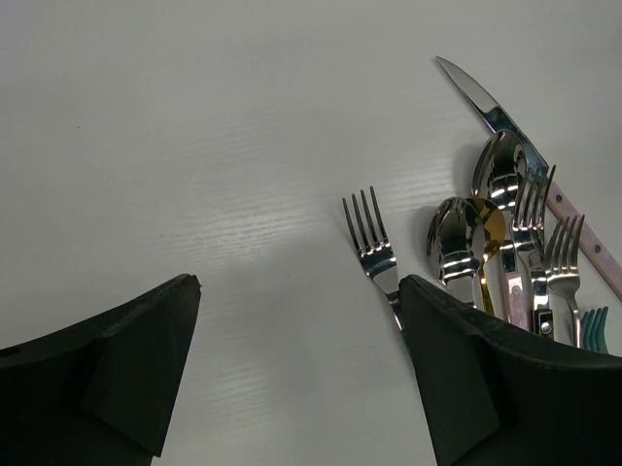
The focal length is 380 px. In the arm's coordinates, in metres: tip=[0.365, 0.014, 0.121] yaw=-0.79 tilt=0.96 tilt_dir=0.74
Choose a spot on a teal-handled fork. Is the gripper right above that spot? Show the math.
Teal-handled fork: at (595, 319)
Where the gripper would land: (296, 273)
Error right in the picture ≈ 0.213 m
Error up in the picture ≈ -0.035 m
Picture right, in the arm's axes = (cos(yaw), sin(yaw)) = (cos(-0.79), sin(-0.79)) = (0.704, -0.710)
Picture up, in the arm's axes = (-sin(yaw), cos(yaw)) = (0.710, 0.704)
Move = error right × picture right + error up × picture up = 0.213 × (0.704, -0.710) + (-0.035) × (0.710, 0.704) = (0.125, -0.176) m
Target = tip + move = (0.365, 0.014) + (0.125, -0.176) = (0.490, -0.162) m
Distance to move = √(0.125² + (-0.176)²) = 0.216 m
Lined up (within 0.02 m)? 0.216 ≥ 0.02, so no
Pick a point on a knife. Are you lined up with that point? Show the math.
Knife: at (489, 109)
Where the gripper would land: (296, 273)
Error right in the picture ≈ 0.137 m
Error up in the picture ≈ 0.115 m
Picture right, in the arm's axes = (cos(yaw), sin(yaw)) = (cos(-0.79), sin(-0.79)) = (0.704, -0.710)
Picture up, in the arm's axes = (-sin(yaw), cos(yaw)) = (0.710, 0.704)
Move = error right × picture right + error up × picture up = 0.137 × (0.704, -0.710) + 0.115 × (0.710, 0.704) = (0.178, -0.016) m
Target = tip + move = (0.365, 0.014) + (0.178, -0.016) = (0.543, -0.002) m
Distance to move = √(0.178² + (-0.016)²) = 0.179 m
Lined up (within 0.02 m)? 0.179 ≥ 0.02, so no
